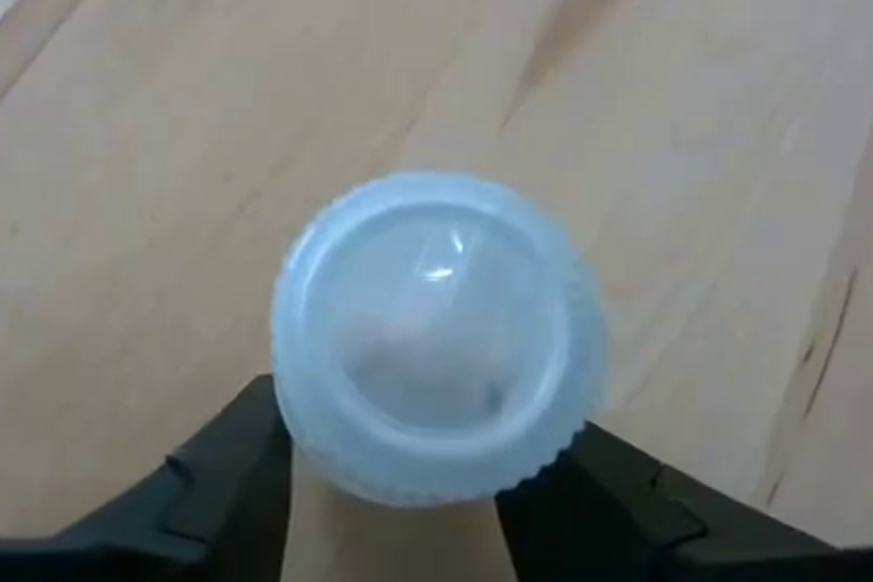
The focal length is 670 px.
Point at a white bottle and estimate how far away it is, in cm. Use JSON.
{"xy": [440, 339], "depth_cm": 7.6}
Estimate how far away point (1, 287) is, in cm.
13.9
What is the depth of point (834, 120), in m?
0.160
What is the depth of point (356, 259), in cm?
7.8
